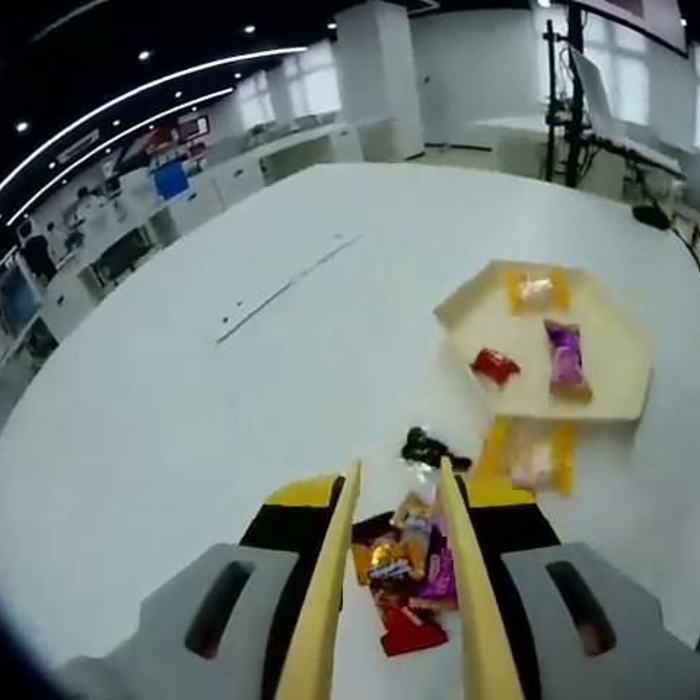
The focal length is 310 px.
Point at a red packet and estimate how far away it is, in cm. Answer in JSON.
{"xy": [495, 365], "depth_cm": 24.0}
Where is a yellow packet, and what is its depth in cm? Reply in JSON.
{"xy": [534, 455], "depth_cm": 18.3}
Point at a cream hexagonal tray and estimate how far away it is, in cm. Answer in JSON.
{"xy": [605, 401], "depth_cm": 21.4}
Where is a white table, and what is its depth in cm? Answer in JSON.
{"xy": [199, 409], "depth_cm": 27.1}
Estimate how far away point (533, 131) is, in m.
1.46
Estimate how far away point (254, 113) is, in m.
3.91
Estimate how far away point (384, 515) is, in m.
0.18
